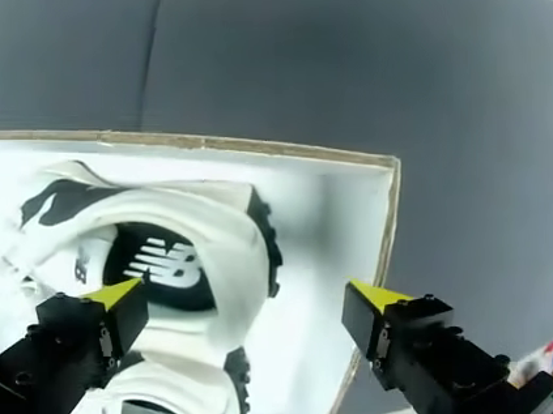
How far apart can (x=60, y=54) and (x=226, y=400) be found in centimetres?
34.0

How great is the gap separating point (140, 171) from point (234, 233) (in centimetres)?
12.1

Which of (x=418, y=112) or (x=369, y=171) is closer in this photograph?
(x=369, y=171)

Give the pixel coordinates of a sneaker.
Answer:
[181,239]

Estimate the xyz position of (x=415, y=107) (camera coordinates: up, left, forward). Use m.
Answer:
(0.082, -0.123, 0.208)

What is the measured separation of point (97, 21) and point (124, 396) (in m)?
0.322

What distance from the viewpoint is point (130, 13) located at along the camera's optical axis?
0.176 m

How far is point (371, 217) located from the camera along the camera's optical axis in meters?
0.125

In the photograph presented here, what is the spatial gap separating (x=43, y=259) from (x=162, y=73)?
166 millimetres

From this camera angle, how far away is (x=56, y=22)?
0.548ft

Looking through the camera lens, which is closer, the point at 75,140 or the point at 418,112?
the point at 75,140

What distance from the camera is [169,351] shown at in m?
0.198

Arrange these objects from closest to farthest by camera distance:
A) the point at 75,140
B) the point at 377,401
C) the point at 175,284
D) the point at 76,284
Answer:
the point at 75,140
the point at 76,284
the point at 175,284
the point at 377,401

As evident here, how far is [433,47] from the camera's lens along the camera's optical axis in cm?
20.0

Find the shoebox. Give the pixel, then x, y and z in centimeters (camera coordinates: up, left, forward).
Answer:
[332, 200], at (0.5, -4.4, 21.1)

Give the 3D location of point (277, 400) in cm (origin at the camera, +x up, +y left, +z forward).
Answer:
(-21.3, -0.8, 25.0)

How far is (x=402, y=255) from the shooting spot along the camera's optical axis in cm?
22.9

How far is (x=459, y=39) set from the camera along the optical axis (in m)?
0.199

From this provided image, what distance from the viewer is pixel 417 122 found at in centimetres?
21.0
